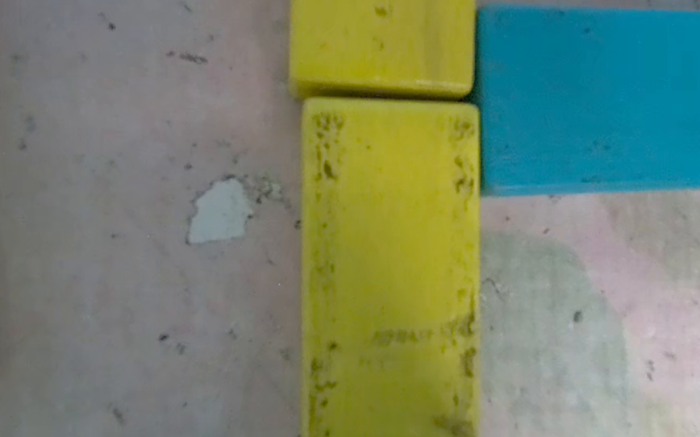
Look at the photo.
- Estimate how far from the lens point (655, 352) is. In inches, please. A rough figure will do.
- About 4 inches.
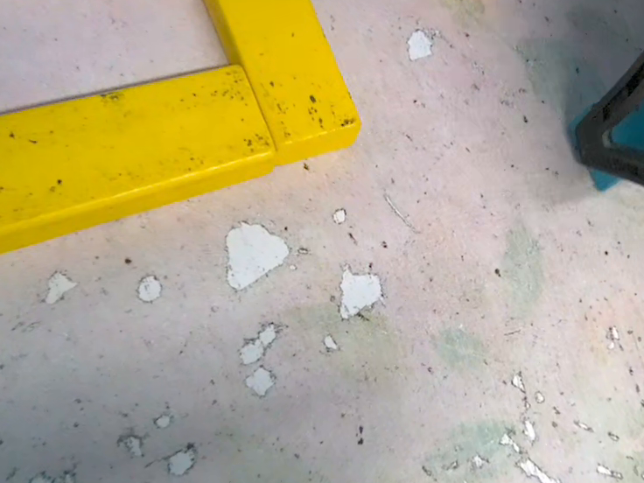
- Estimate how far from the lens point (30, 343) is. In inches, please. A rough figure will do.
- About 7 inches.
